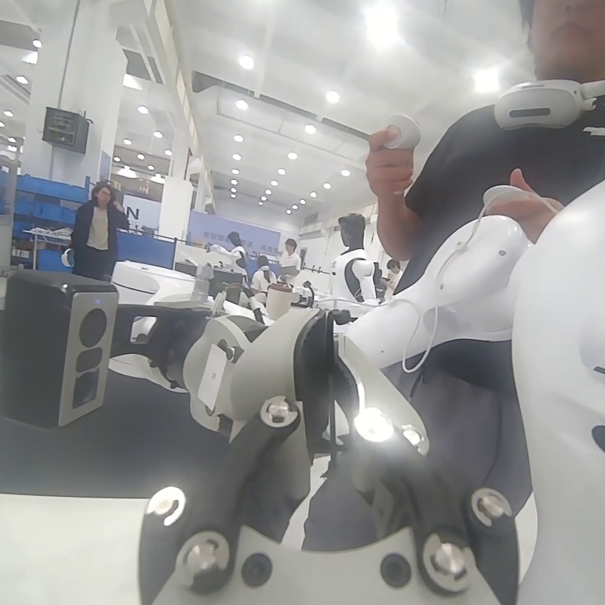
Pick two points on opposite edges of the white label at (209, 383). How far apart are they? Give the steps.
Real size ≈ 3.9 cm
Edges: (204, 404), (220, 348)
Size in pixels = √((220 - 204)² + (404 - 348)²) = 58 px
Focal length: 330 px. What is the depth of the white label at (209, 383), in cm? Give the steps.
Depth = focal length × real size / size in pixels = 330 × 3.9 / 58 = 22.2 cm
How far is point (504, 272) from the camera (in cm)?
33.5
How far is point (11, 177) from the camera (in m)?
4.294
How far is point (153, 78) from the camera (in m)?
5.723
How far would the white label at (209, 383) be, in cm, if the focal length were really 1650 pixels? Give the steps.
Depth = focal length × real size / size in pixels = 1650 × 3.9 / 58 = 110.9 cm
